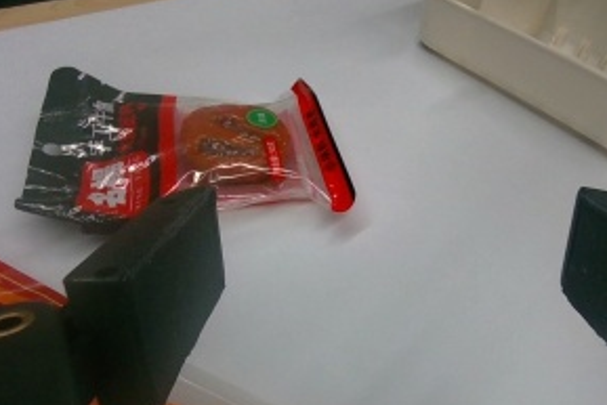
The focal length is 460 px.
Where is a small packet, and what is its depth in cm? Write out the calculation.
Location: (129, 147)
Edge pixels: (35, 146), (341, 163)
Span in the image = sqrt((341 - 35)**2 + (163 - 146)**2) = 306 px
Physical span ~ 15.2 cm
Depth = focal length * physical span / span in the image = 460 * 15.2 / 306 = 22.8 cm
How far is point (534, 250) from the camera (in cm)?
25.7
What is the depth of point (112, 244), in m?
0.076
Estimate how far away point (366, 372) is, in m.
0.192
